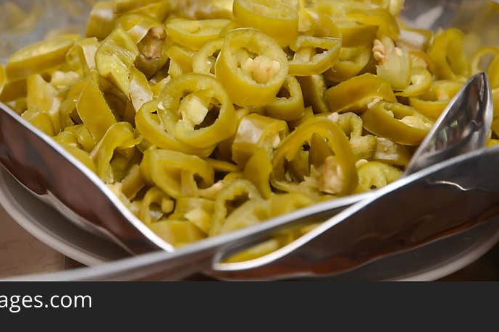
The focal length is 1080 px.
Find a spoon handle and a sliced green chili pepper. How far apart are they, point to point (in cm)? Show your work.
Spoon handle: pixel (195, 251), depth ≈ 31.9 cm
Sliced green chili pepper: pixel (333, 164), depth ≈ 36.8 cm
Offset in the image plane ≈ 5.3 cm
Depth offset = 36.8 - 31.9 = 4.9 cm
Straight-line distance = √(offset in the image plane² + depth offset²) = √(5.3² + 4.9²) = 7.2 cm
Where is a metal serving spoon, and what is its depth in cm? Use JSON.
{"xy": [338, 228], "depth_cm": 33.8}
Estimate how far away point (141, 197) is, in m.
0.39
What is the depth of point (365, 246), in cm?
35.0
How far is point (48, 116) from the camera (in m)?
0.41
